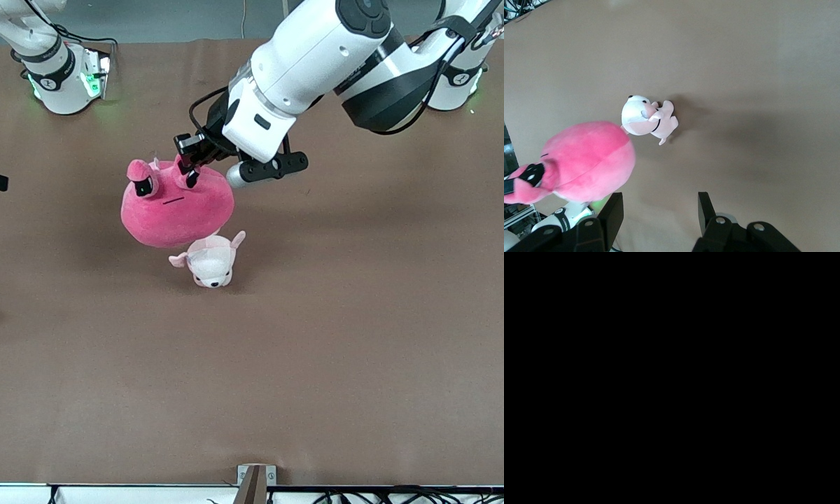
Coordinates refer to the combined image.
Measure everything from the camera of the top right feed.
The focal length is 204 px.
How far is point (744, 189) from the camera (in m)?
0.610
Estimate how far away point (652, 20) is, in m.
0.618
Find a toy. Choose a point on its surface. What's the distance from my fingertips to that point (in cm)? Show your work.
Where the fingertips would meet: at (659, 200), depth ≈ 16.4 cm
Toy: at (588, 157), depth ≈ 36.2 cm
Ahead = object depth - fingertip depth = 36.2 - 16.4 = 19.8 cm
Right of the fingertips ≈ -14.0 cm
Down from the fingertips ≈ -0.5 cm
Distance = sqrt(ahead^2 + right^2 + down^2) = sqrt(19.8^2 + (-14.0)^2 + (-0.5)^2) = 24.3 cm
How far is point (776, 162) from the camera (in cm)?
54.5
